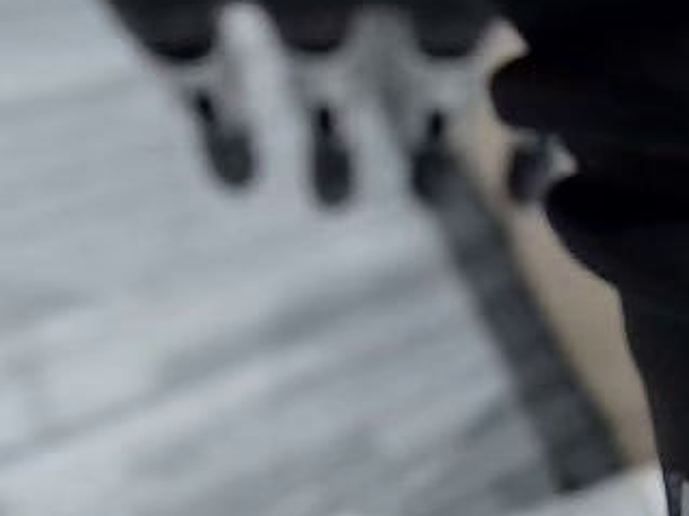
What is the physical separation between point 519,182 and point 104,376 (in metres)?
0.45

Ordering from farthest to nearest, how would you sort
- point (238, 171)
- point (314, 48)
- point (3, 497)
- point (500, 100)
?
point (3, 497), point (238, 171), point (314, 48), point (500, 100)

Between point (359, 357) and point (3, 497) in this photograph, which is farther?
point (359, 357)

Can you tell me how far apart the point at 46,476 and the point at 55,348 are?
10.0 centimetres

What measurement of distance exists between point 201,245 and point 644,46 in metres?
0.58

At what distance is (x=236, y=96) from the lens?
0.15 m

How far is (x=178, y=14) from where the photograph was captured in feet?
0.34

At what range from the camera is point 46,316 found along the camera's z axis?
0.58 meters

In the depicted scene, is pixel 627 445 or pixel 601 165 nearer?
pixel 601 165

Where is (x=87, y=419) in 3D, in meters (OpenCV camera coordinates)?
(-0.202, 0.130, 0.552)

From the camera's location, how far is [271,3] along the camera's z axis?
102mm

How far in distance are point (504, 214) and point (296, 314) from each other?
0.24 m

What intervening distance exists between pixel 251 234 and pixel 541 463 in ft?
1.13

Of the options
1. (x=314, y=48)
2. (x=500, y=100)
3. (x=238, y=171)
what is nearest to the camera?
(x=500, y=100)

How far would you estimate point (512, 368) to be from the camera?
0.64m

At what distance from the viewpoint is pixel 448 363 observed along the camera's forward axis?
2.063 feet

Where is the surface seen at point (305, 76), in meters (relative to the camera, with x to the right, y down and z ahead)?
(-0.008, -0.039, 0.152)

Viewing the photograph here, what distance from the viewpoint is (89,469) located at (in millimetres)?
538

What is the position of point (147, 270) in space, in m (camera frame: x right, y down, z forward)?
(-0.168, 0.013, 0.606)

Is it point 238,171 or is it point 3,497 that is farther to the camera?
point 3,497

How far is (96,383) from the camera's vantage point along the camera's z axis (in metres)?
0.56

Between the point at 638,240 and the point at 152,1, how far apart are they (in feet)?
0.24

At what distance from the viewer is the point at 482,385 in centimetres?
62.7
